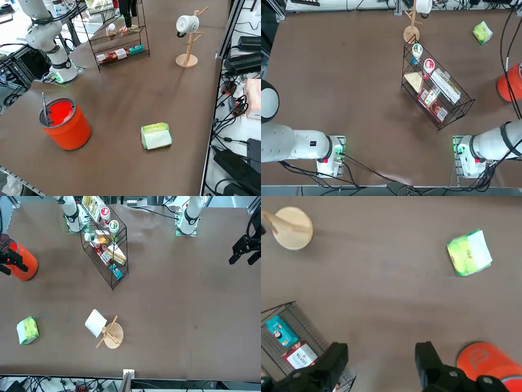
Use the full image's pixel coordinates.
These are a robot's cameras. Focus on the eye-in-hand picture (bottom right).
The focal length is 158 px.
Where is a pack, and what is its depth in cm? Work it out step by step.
Position in the image: (469, 253)
Opposite edges: (462, 235), (476, 272)
Size in the image = √((476 - 462)² + (272 - 235)²) = 40 px
Real size ≈ 12.9 cm
Distance = focal length · real size / size in the image = 158 · 12.9 / 40 = 51.0 cm
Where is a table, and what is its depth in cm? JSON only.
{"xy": [383, 286], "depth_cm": 60.2}
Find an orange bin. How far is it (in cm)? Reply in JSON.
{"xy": [489, 363], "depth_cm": 48.1}
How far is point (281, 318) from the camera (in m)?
0.632
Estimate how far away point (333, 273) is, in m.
0.604
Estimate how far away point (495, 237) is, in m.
0.563
